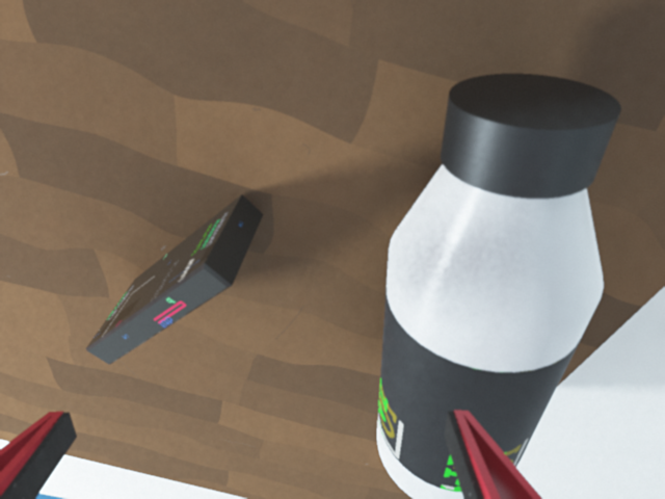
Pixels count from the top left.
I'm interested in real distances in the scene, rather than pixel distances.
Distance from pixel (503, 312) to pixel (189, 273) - 0.074 metres
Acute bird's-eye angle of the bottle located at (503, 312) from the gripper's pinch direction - 88 deg
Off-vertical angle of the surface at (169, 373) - 90 deg
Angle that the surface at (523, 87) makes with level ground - 90 deg
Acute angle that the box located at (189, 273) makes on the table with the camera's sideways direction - 41 deg
